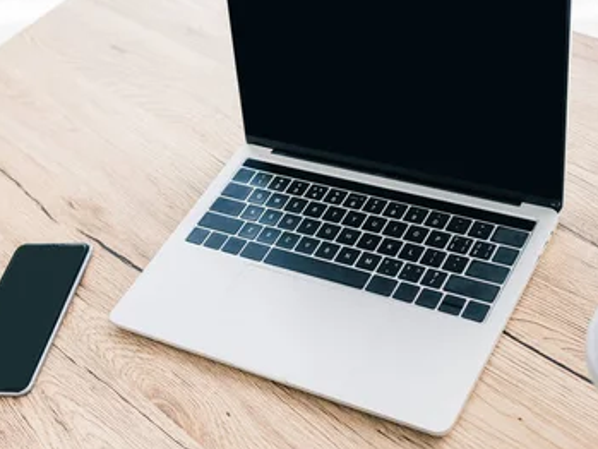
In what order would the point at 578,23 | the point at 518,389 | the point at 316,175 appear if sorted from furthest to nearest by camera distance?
the point at 578,23
the point at 316,175
the point at 518,389

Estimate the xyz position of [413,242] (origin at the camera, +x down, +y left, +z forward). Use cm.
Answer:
(2, -10, 93)

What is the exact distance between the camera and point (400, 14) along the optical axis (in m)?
0.90

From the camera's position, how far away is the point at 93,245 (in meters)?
1.04

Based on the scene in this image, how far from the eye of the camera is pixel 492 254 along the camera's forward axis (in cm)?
90

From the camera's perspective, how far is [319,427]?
2.74 feet

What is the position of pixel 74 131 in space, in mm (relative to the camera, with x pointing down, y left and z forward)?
(-105, 252, 1189)

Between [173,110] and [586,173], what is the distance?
1.52ft

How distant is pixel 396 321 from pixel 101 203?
0.37m

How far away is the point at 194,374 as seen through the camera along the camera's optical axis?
90cm

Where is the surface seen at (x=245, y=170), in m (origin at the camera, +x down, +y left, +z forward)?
(-0.05, 0.05, 1.04)

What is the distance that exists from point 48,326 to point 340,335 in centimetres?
27

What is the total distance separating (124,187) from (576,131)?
1.54ft

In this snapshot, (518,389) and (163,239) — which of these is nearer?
(518,389)

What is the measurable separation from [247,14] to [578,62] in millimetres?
373

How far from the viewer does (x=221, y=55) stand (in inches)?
48.7

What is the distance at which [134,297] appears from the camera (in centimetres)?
96

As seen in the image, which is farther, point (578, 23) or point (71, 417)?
point (578, 23)

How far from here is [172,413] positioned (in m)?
0.87

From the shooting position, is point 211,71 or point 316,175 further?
point 211,71

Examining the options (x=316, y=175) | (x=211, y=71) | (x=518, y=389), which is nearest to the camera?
(x=518, y=389)

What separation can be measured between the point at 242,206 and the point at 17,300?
0.75ft

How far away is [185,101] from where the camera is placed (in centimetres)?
118
